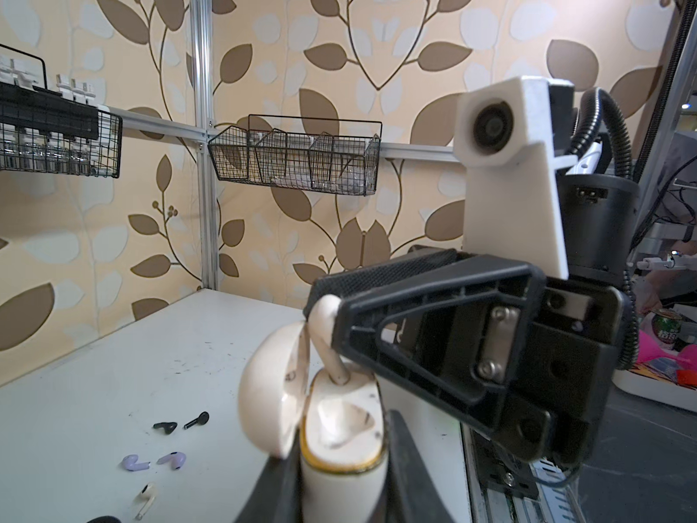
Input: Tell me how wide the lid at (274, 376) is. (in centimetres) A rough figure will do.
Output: 2
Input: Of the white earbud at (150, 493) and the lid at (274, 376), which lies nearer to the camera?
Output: lid
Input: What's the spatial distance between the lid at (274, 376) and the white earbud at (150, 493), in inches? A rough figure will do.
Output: 15
